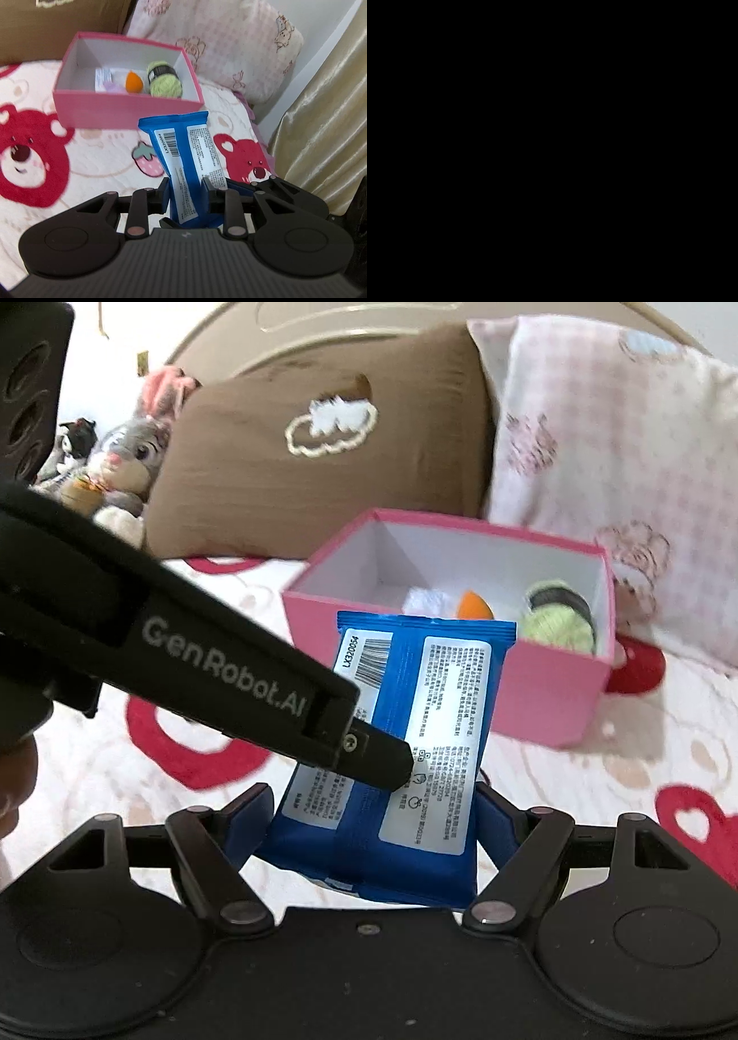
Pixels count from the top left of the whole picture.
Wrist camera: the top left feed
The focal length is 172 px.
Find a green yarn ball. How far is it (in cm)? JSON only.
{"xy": [165, 80], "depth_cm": 38.4}
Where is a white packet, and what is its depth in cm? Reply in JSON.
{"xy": [103, 79], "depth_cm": 36.5}
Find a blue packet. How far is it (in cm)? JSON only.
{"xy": [183, 165], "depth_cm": 15.7}
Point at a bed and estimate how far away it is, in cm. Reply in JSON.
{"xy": [96, 160], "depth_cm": 29.7}
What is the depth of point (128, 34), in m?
0.402
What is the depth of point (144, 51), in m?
0.401
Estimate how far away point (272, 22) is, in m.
0.406
